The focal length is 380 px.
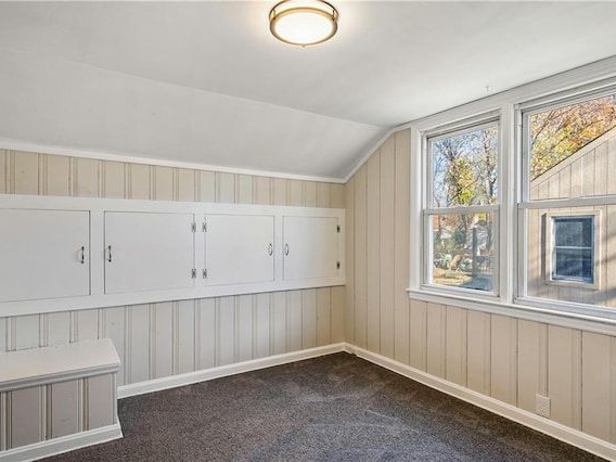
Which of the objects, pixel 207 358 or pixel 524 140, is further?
pixel 207 358

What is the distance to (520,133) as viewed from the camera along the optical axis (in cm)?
278

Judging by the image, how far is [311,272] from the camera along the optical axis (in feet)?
13.3

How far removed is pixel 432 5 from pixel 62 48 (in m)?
1.93

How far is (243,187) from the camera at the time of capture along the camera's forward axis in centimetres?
360

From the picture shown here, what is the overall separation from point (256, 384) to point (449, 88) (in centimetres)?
278

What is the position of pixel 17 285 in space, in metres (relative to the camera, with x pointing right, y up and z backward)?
(-2.01, -0.38, -2.61)

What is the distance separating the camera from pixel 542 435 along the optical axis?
8.19 feet

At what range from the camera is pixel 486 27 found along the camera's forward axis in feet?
6.28

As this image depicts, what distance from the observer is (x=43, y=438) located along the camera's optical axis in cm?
221

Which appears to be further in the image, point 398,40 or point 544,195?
point 544,195

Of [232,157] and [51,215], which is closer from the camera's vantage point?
[51,215]

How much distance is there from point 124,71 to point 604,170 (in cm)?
303

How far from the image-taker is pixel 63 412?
7.43ft

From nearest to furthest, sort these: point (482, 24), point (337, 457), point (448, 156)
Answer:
point (482, 24), point (337, 457), point (448, 156)

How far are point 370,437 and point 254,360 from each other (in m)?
1.48

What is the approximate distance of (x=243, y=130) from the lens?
3167 mm

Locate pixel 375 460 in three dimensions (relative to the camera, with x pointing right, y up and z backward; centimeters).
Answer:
(39, -132, -222)

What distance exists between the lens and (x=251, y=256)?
3.65 meters

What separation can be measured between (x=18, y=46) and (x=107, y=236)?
1373 mm

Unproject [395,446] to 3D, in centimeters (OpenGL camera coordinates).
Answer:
(53, -132, -237)

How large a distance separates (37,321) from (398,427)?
8.59 feet

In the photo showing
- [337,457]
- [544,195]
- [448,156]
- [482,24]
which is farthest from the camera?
[448,156]
